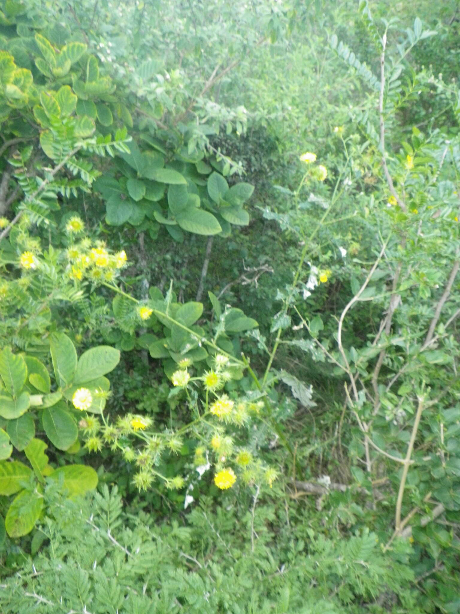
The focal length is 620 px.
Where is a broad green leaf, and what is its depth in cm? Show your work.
Pixel: (24, 513)
Opposite edges: (10, 536), (38, 487)
Size in the image = √((38 - 10)² + (536 - 487)²) = 56 px
Physical size ≈ 10.0 cm
Depth = focal length × physical size / size in the image = 620 × 10.0 / 56 = 110.7 cm
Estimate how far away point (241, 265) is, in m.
1.590
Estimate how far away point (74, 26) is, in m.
1.293
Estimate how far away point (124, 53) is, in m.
1.252
